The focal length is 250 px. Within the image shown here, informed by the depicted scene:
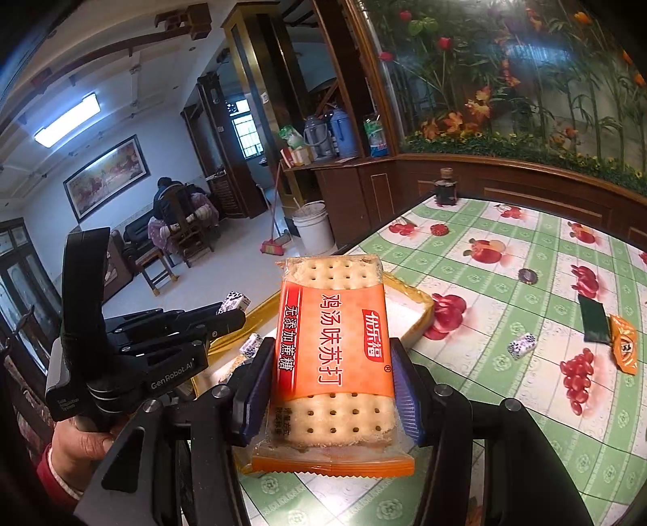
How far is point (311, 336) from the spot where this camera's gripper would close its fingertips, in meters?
0.023

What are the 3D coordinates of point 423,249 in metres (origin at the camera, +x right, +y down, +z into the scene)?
(0.176, -0.056, 0.442)

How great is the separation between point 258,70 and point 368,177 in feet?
4.646

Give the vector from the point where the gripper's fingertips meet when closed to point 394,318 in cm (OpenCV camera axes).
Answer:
(8.5, 1.6, 19.4)

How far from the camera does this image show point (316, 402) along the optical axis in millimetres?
93

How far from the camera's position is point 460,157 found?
1030 millimetres

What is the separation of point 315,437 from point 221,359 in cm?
28.8

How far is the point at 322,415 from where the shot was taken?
8.9 cm

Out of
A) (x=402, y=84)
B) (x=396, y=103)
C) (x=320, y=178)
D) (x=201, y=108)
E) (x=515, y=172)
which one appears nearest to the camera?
(x=515, y=172)

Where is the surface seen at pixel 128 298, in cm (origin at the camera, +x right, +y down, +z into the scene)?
(-289.8, 28.1, 270.5)

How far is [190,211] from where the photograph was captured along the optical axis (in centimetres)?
273.9

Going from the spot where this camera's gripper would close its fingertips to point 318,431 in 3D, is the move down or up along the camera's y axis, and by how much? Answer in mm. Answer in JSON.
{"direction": "down", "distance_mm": 23}

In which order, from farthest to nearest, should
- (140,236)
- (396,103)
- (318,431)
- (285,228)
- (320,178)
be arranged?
(140,236) > (285,228) > (320,178) > (396,103) > (318,431)

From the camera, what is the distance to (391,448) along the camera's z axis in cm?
7.8

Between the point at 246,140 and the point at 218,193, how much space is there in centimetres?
157.4

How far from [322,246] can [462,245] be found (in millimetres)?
1725

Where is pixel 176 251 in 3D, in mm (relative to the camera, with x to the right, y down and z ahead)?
(-1967, -351, 2755)

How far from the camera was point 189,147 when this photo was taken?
151.12 inches

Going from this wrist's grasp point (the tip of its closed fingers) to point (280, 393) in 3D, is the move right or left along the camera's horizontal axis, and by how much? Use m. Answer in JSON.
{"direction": "left", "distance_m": 0.022}

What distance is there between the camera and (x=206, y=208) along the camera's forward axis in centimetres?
293.1

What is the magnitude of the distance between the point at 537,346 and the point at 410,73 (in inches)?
57.02

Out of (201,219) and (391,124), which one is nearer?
(391,124)

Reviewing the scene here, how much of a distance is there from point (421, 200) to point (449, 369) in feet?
1.658

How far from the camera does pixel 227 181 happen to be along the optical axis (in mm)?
3533

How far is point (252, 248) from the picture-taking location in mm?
2656

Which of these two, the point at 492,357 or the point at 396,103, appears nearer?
the point at 492,357

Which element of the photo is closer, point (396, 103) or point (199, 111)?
point (396, 103)
